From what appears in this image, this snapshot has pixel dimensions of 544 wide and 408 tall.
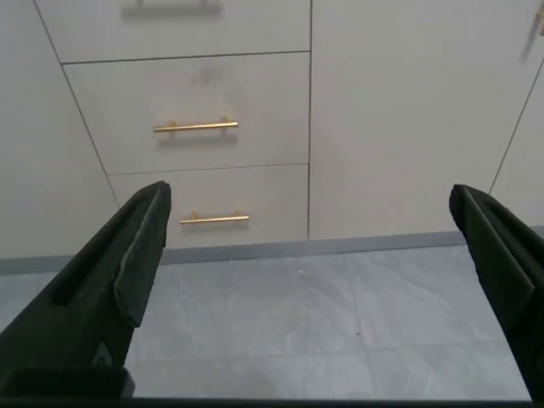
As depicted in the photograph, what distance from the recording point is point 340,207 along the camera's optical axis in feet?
2.833

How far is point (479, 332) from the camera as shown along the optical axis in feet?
2.544

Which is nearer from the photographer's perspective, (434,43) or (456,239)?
(434,43)

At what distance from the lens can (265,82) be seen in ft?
2.108

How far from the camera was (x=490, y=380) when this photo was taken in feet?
2.328

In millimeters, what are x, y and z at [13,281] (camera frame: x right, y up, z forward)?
(-637, -192, 928)

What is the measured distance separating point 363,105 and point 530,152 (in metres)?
0.427

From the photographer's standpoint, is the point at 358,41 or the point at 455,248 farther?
the point at 455,248

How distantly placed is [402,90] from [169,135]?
0.445 metres

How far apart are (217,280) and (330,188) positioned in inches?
13.75

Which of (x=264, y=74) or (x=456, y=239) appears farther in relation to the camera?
(x=456, y=239)

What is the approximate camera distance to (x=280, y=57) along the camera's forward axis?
24.26 inches

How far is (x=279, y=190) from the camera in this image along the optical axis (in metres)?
0.797

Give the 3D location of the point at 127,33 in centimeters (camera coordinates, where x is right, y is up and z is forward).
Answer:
(-22.2, 26.4, 57.6)

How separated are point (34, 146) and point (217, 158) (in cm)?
33.5

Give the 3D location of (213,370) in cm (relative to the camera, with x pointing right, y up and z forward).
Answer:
(-11.6, -33.6, 74.7)

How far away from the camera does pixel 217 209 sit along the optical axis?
82.6 cm

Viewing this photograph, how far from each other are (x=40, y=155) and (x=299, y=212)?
0.531 metres

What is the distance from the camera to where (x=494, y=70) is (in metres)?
0.668

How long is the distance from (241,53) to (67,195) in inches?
18.61

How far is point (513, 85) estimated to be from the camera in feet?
2.266
